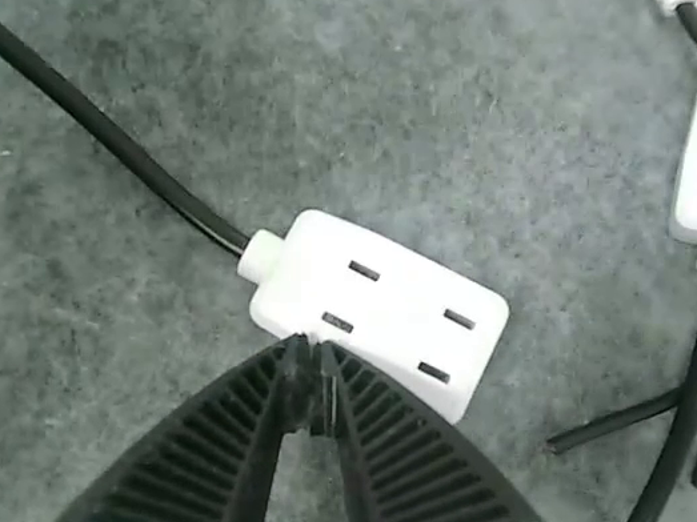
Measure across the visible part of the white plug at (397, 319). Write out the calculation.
Actual span ≈ 5.9 cm
Edges: (248, 246), (485, 362)
Span in the image = sqrt((485 - 248)^2 + (362 - 246)^2) = 264 px
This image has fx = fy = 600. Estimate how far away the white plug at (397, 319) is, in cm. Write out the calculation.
Distance from the camera = focal length * actual span / span in the image = 600 * 5.9 / 264 = 13.4 cm
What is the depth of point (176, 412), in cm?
10.0
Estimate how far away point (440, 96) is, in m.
0.15
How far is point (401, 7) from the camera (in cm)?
15.7
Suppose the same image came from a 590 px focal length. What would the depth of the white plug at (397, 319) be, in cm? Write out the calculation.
Distance from the camera = focal length * actual span / span in the image = 590 * 5.9 / 264 = 13.2 cm
